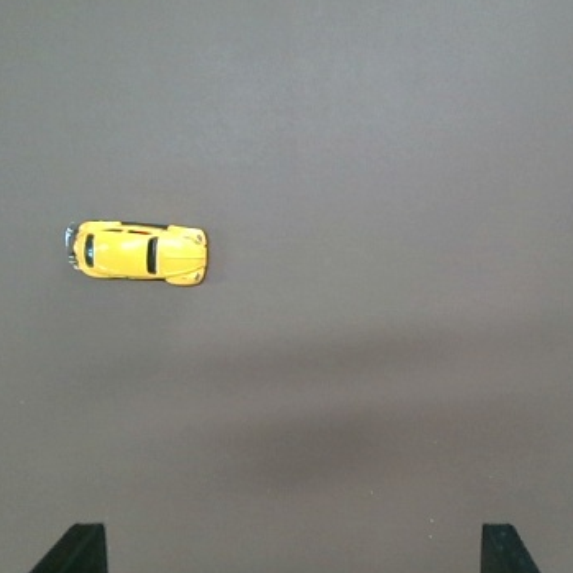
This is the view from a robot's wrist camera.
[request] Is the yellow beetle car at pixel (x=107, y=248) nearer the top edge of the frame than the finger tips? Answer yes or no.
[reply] yes
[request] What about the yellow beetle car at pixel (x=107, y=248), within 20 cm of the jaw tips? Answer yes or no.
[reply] no
